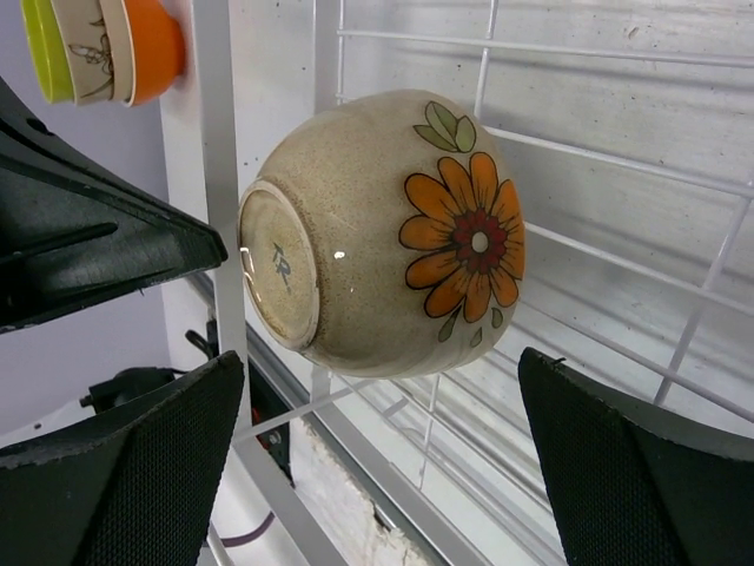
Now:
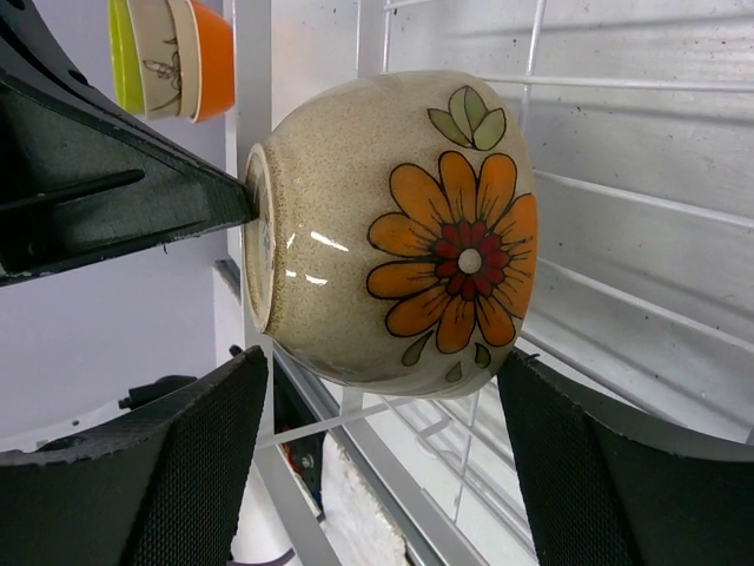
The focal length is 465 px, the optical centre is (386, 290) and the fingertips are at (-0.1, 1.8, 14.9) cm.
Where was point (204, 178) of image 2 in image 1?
[175, 229]
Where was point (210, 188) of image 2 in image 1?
[182, 237]
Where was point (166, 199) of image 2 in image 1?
[140, 248]
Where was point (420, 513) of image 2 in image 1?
[388, 483]
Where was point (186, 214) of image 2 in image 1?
[160, 261]
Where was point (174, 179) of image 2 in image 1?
[146, 230]
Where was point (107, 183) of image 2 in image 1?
[81, 236]
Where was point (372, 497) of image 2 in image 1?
[341, 467]
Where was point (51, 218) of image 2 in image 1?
[26, 268]
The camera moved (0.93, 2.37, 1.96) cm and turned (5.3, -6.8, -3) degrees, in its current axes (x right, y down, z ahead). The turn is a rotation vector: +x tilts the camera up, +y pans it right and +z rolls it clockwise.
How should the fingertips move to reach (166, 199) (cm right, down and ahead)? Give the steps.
Same point in image 1: (140, 248)
Lens distortion: small
With the camera's turn undone = (140, 248) rotated by (-5.3, 6.8, 3) degrees = (209, 282)
Shift in y = 282 − 199 = 83 px
Pixels from centre = 282 − 290 = -8 px
Depth = (focal length × move down − pixels from centre × move ahead) ÷ shift = (465 × 2.37 − (-8) × 1.96) ÷ 83 = (1102.05 − (-15.68)) ÷ 83 = 1117.73 ÷ 83 = 13.5 cm
Right of the camera = (x − centre x) × depth ÷ focal length = (166 − 386) × 13.5 ÷ 465 = -6.4 cm
Down from the camera = (y − centre y) × depth ÷ focal length = (199 − 290) × 13.5 ÷ 465 = -2.6 cm
Offset = (right, down, depth) − fingertips = (-6.4, -2.6, 13.5) − (-0.1, 1.8, 14.9) = (-6.3, -4.4, -1.4) cm
Between the fingers? no
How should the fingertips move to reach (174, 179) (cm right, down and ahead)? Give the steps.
Same point in image 1: (146, 230)
Lens distortion: small
With the camera's turn undone = (146, 230) rotated by (-5.3, 6.8, 3) degrees = (216, 265)
Shift in y = 265 − 179 = 86 px
Pixels from centre = 265 − 290 = -25 px
Depth = (focal length × move down − pixels from centre × move ahead) ÷ shift = (465 × 2.37 − (-25) × 1.96) ÷ 86 = (1102.05 − (-49)) ÷ 86 = 1151.05 ÷ 86 = 13.4 cm
Right of the camera = (x − centre x) × depth ÷ focal length = (174 − 386) × 13.4 ÷ 465 = -6.1 cm
Down from the camera = (y − centre y) × depth ÷ focal length = (179 − 290) × 13.4 ÷ 465 = -3.2 cm
Offset = (right, down, depth) − fingertips = (-6.1, -3.2, 13.4) − (-0.1, 1.8, 14.9) = (-6.0, -5.0, -1.5) cm
Between the fingers? no
